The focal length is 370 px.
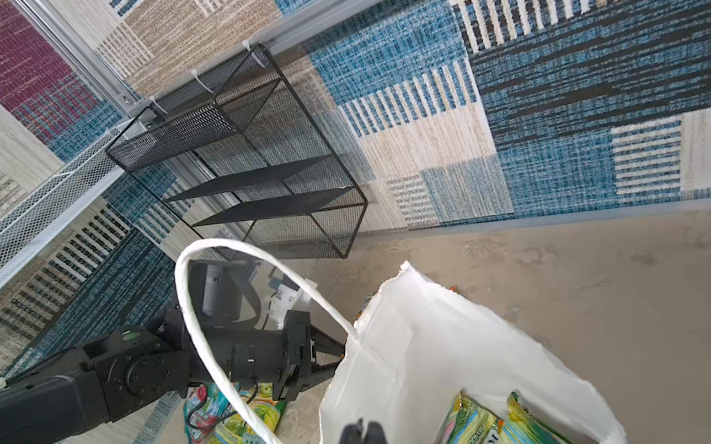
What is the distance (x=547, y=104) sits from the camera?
0.483 meters

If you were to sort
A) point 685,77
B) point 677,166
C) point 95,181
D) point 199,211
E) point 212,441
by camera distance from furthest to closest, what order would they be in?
1. point 199,211
2. point 95,181
3. point 212,441
4. point 677,166
5. point 685,77

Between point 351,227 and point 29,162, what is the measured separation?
0.553 metres

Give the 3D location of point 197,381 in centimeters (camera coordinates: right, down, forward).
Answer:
(-15.6, 14.9, 36.6)

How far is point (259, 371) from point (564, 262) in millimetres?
409

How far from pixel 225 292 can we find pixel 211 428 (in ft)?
1.064

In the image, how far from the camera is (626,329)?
402 mm

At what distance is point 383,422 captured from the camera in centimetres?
26.5

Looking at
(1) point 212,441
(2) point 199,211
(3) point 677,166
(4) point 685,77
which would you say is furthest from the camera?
(2) point 199,211

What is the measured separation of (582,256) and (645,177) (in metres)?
0.132

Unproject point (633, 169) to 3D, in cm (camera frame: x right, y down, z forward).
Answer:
(37.2, -6.5, 49.5)

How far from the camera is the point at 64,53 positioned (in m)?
0.695

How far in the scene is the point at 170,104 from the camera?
2.225 feet

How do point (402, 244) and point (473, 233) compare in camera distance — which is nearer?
point (473, 233)

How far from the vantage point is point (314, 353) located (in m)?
0.441

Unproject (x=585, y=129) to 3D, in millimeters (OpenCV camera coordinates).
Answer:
(300, -112, 485)

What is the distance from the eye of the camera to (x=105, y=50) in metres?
0.691

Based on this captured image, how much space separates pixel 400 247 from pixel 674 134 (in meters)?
0.411

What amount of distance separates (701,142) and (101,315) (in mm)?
958

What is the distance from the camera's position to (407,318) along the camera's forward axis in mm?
275

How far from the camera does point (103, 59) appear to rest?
712 mm

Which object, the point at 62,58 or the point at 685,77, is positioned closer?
the point at 685,77

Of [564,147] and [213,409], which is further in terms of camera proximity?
[213,409]
